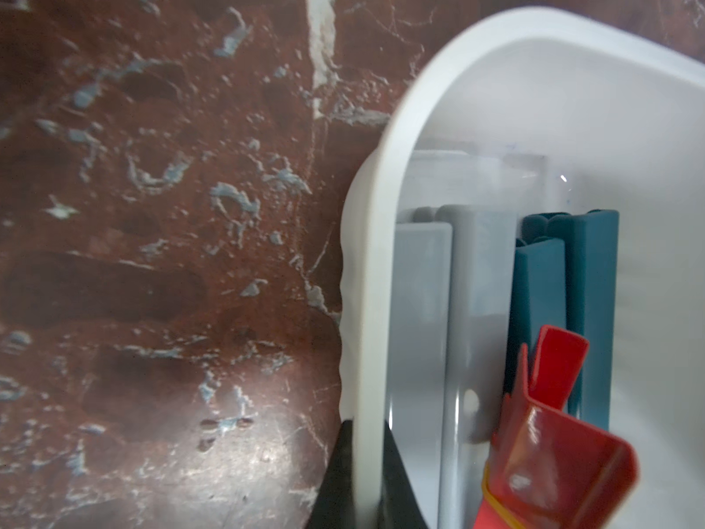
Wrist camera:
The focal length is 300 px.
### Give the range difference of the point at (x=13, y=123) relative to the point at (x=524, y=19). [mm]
~24 mm.

